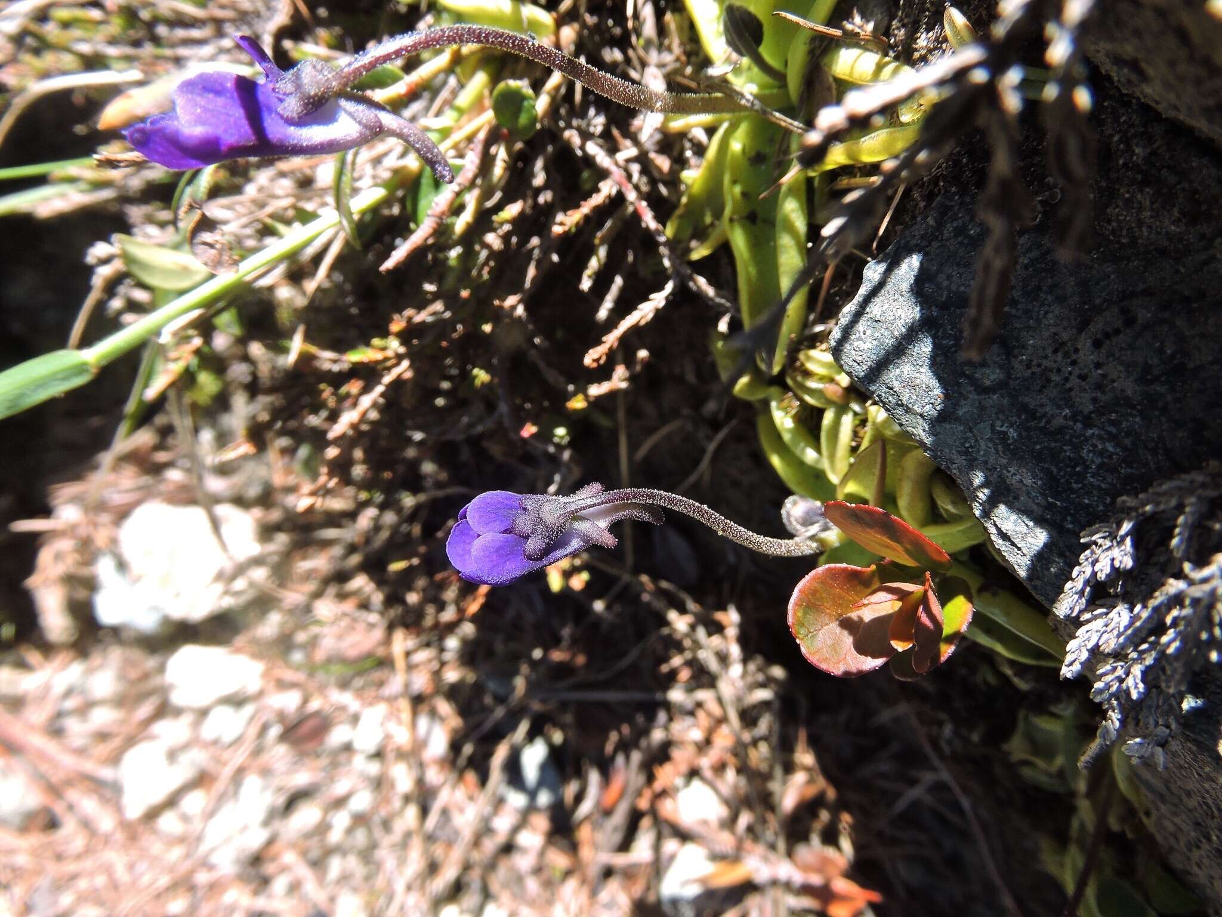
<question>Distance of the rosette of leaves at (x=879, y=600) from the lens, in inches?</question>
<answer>2.7 in</answer>
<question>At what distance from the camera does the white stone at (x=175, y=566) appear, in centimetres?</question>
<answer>12.3 cm</answer>
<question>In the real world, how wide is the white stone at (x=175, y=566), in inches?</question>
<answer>0.7 in</answer>
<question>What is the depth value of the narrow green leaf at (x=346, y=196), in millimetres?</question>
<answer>74 mm</answer>
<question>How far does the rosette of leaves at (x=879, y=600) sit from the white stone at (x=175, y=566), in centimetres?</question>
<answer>9.6 cm</answer>
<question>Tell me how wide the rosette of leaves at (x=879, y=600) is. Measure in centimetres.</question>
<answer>1.3 cm</answer>
